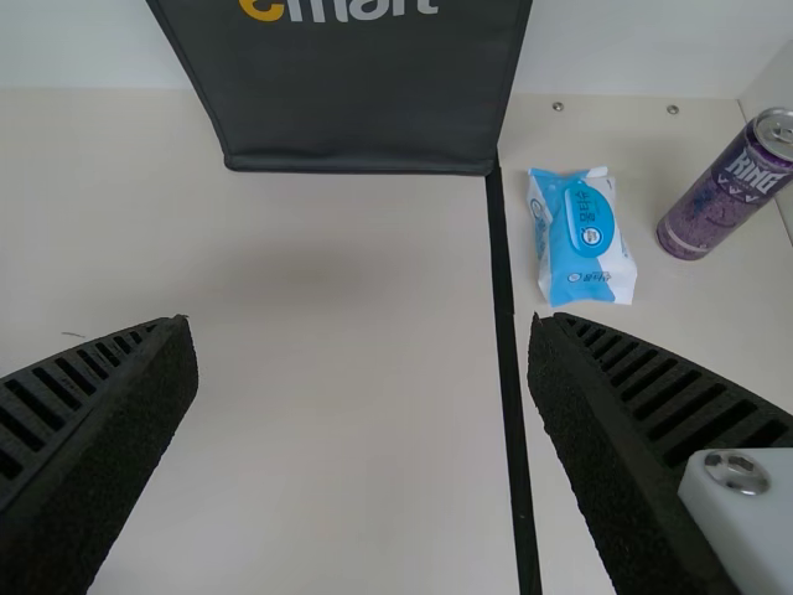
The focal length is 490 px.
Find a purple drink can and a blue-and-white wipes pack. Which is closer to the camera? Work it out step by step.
Purple drink can: pixel (752, 167), depth ≈ 38.0 cm
Blue-and-white wipes pack: pixel (587, 263), depth ≈ 44.2 cm
Depths: 38.0 < 44.2
Answer: purple drink can
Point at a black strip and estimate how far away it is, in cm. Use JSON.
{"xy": [497, 217], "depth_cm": 51.6}
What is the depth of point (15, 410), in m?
0.076
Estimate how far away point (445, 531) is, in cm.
39.0
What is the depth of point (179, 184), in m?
0.528
